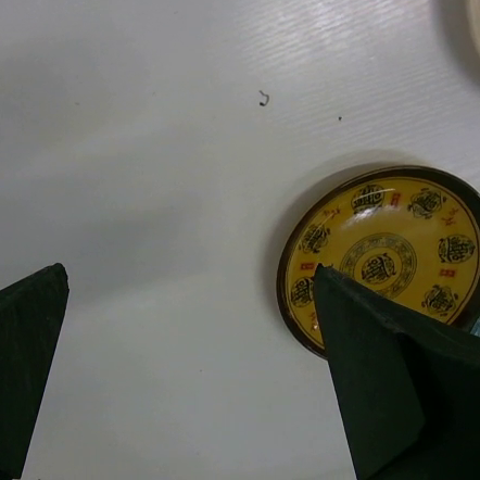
For the fingers to line up with the plate at column 407, row 230, the hand should shift 143 millimetres right.
Measured along the approach axis, the fingertips are short of the plate at column 407, row 230 by 98 millimetres.
